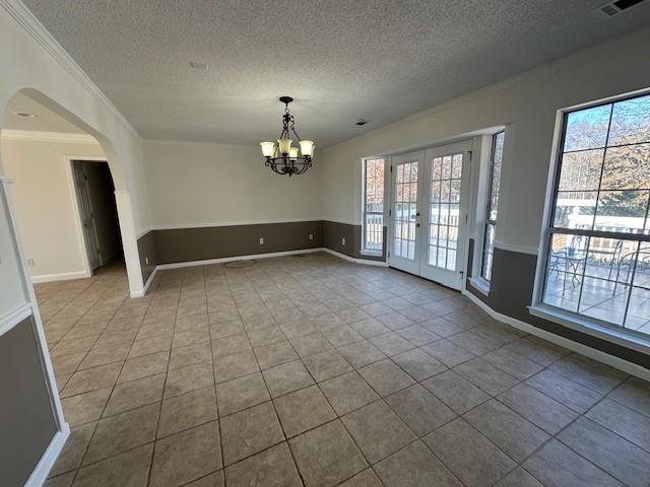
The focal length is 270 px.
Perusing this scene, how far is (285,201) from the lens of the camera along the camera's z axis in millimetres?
6293

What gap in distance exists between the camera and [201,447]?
1.56 meters

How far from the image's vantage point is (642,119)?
205cm

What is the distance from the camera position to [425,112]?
12.2ft

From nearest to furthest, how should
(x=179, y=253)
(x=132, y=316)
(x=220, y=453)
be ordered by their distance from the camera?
(x=220, y=453), (x=132, y=316), (x=179, y=253)

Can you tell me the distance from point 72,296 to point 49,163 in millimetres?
2241

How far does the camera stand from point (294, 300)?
3.66 m

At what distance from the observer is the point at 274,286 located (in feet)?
13.9

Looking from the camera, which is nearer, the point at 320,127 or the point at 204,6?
the point at 204,6

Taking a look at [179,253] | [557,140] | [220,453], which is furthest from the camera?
[179,253]

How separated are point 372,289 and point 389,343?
1478mm

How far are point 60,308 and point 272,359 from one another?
3.16m

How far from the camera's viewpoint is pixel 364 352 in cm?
246

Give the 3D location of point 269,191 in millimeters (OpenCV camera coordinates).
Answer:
(-1238, -1170, 6086)

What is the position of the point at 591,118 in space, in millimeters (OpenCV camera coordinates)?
(2255, -1061, 2301)

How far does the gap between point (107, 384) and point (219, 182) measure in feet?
13.9

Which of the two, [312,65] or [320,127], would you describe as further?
[320,127]

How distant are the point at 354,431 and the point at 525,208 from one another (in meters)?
2.57

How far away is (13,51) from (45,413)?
6.69ft

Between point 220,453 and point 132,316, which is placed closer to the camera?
point 220,453

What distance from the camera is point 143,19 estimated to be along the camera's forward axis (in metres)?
1.74

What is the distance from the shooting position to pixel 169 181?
5.20m

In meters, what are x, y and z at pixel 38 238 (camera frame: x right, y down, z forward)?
(-4.68, -0.07, 4.44)
